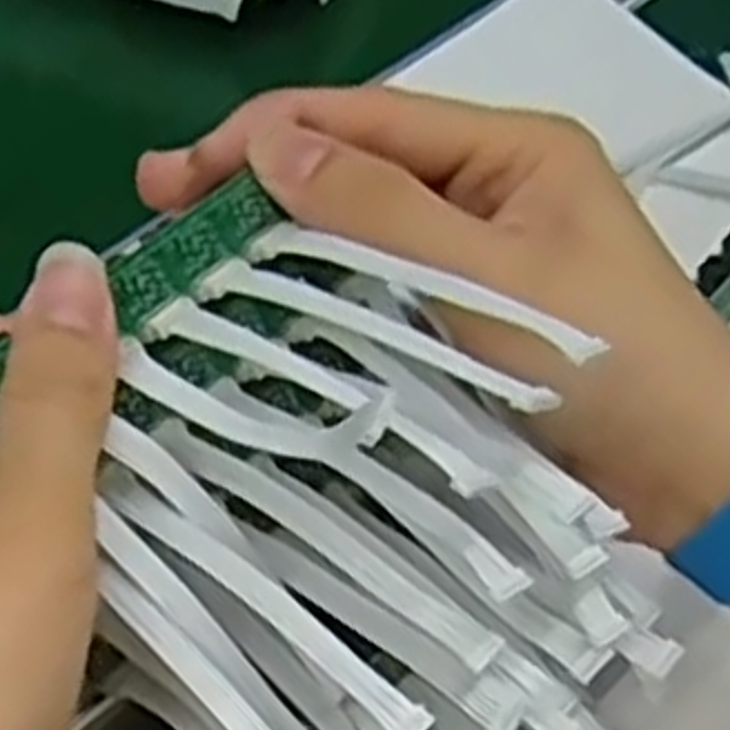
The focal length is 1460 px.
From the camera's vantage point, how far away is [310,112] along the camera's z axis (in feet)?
1.121

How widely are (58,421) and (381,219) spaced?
8.6 centimetres

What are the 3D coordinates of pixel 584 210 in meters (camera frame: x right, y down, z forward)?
(0.050, -0.035, 0.338)

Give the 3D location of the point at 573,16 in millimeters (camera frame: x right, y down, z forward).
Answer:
(82, -137, 594)

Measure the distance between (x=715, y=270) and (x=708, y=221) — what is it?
0.079 feet

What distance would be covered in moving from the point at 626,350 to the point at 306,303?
0.070 meters

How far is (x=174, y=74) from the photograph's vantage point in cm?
61.8

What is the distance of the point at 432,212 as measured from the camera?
0.327 m

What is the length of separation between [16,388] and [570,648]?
0.418 feet

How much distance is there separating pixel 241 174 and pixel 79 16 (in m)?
0.311

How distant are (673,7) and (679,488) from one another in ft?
1.042

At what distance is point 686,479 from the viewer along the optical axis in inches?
12.86

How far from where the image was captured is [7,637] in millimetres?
254

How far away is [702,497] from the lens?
32.8cm

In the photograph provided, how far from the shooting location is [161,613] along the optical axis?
0.289m

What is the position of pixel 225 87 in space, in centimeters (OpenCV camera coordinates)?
(-5.8, -11.4, 61.4)

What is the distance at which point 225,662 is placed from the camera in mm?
290

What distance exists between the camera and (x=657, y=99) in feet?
1.910
